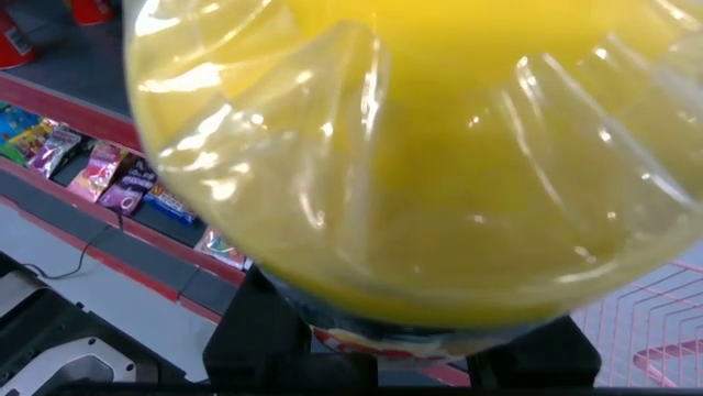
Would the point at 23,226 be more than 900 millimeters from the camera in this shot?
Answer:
yes
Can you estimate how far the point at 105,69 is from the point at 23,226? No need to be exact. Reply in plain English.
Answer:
1337 millimeters
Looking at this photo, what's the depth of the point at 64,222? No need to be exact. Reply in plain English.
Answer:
I'd say 1369 millimeters.
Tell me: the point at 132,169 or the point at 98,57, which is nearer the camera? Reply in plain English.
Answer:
Going with the point at 98,57.
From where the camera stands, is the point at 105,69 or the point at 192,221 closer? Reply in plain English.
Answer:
The point at 105,69 is in front.
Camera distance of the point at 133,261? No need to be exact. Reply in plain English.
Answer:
Roughly 1252 millimeters.
